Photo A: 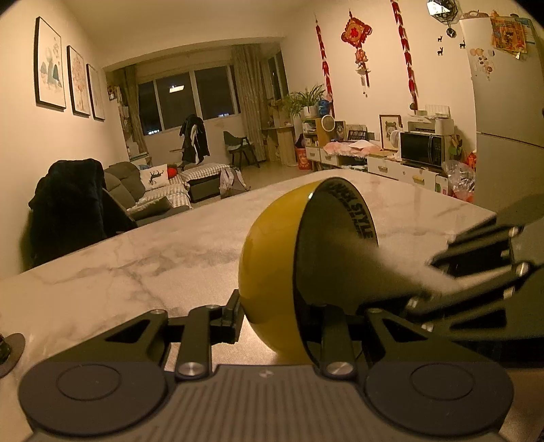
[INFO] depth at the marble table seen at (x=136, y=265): 0.35m
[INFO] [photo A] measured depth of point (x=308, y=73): 3.65m
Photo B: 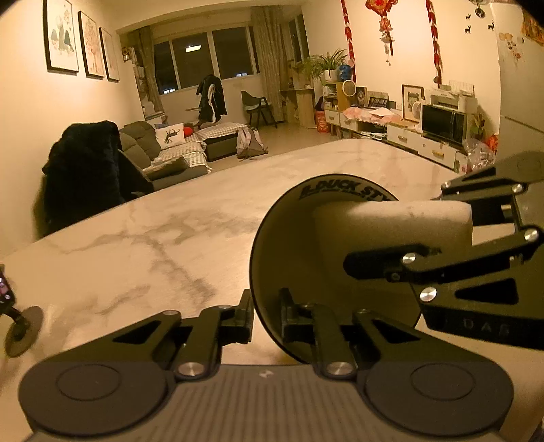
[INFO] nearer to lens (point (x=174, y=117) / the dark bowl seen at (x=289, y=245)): the dark bowl seen at (x=289, y=245)
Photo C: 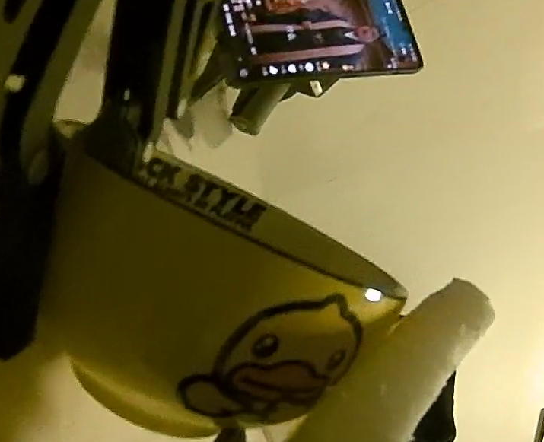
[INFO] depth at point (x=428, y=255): 1.42m
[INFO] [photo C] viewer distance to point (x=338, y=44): 0.44m
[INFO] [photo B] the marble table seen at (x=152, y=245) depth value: 0.33m
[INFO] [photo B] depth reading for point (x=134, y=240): 0.35m
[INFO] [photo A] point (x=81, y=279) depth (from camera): 0.34m
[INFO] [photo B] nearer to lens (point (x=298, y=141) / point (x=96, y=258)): point (x=96, y=258)
